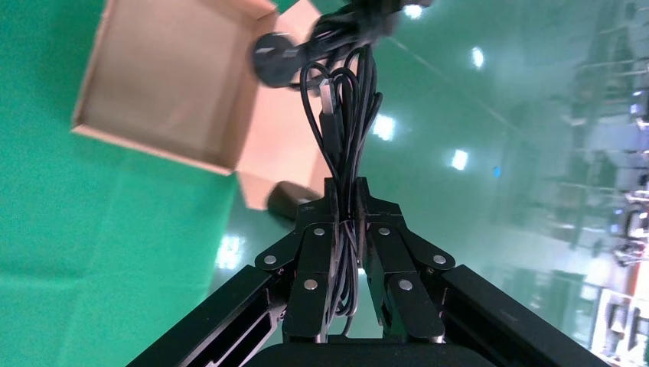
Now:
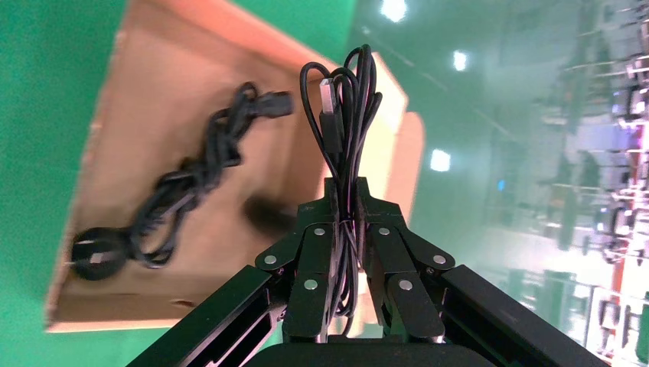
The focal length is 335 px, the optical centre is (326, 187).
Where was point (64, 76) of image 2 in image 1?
out of view
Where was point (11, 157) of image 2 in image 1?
[52, 43]
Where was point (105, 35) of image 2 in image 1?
out of view
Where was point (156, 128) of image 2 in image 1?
[144, 40]
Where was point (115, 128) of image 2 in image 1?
[116, 35]
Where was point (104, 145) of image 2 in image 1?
[109, 45]
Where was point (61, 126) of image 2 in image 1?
[82, 29]
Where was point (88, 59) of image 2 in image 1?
out of view
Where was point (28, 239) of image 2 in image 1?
[60, 97]
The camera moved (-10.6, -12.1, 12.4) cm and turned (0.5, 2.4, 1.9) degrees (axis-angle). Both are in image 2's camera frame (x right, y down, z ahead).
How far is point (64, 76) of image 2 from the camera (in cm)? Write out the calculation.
In image 1: out of view, so can't triangulate
Depth ≈ 23.2 cm
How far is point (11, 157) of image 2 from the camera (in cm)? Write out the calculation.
In image 1: (52, 43)
Lens distortion: small
Corrected for the turn = (52, 43) rotated by (-0.5, -2.4, -1.9) degrees = (24, 51)
Parallax in y = 51 − 157 = -106 px
Pixels from centre = 51 − 187 = -136 px
Depth = (focal length × move down − pixels from centre × move ahead) / parallax = (335 × (-12.1) − (-136) × 12.4) / (-106) = (-4053.5 − (-1686.4)) / (-106) = -2367.1 / (-106) = 22.3 cm
